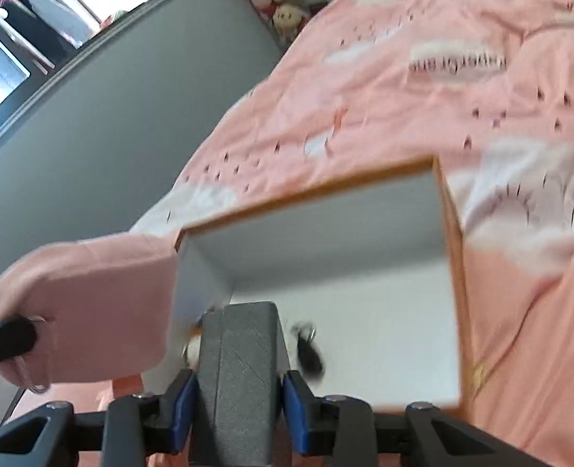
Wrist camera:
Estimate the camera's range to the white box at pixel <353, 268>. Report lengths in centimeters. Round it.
43 cm
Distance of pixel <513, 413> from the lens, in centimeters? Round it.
25 cm
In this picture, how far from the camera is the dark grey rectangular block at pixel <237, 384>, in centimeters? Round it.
12 cm
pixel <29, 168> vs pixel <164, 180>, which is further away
pixel <164, 180>
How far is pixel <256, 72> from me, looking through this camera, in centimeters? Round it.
217 cm
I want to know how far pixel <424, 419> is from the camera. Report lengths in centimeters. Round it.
8 cm
